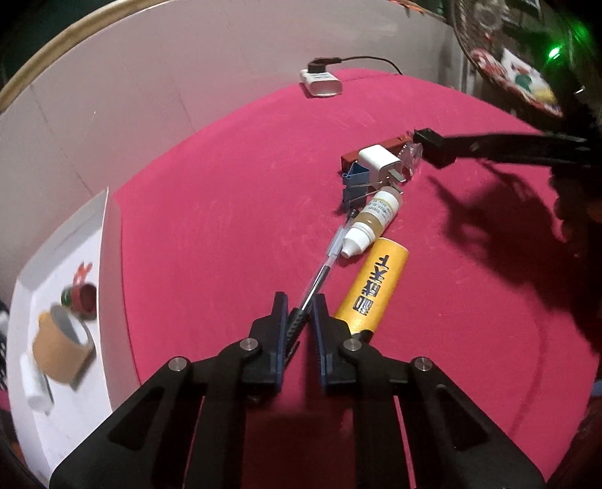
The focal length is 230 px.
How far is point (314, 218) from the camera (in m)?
0.17
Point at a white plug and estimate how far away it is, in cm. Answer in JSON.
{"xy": [378, 163], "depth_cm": 16.0}
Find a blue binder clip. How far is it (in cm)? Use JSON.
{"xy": [356, 187], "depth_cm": 15.4}
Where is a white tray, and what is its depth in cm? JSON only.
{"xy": [109, 240], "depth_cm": 16.2}
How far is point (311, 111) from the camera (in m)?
0.29
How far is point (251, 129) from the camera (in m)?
0.28
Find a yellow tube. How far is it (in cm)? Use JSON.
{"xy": [373, 290], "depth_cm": 11.9}
